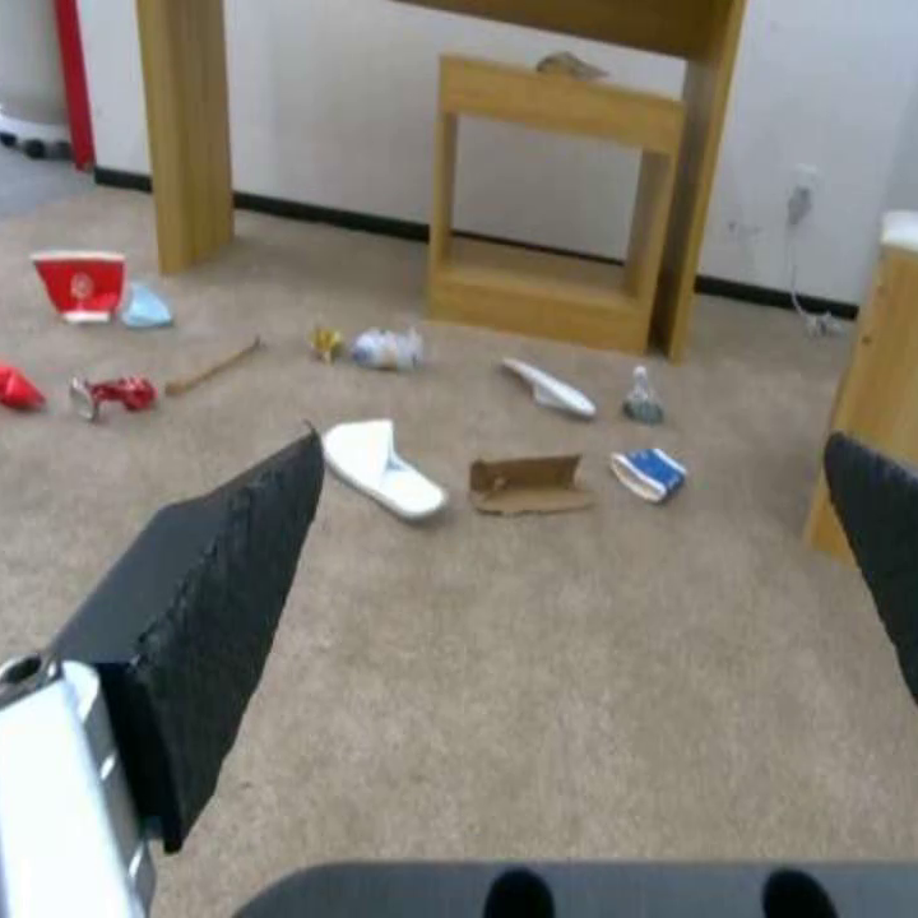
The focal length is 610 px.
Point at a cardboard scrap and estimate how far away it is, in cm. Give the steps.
Position in the image: (510, 486)
Endpoints: (469, 489), (575, 483)
Size in pixels = sqrt((575 - 469)^2 + (489 - 483)^2) = 106 px
Actual size: about 19.2 cm
Depth = focal length * actual size / size in pixels = 610 * 19.2 / 106 = 110.5 cm
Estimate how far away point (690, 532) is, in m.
1.041
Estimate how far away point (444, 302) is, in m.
1.586
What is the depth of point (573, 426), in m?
1.273
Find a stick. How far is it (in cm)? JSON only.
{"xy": [175, 386], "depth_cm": 113.0}
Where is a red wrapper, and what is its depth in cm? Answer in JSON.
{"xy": [80, 282], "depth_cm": 127.4}
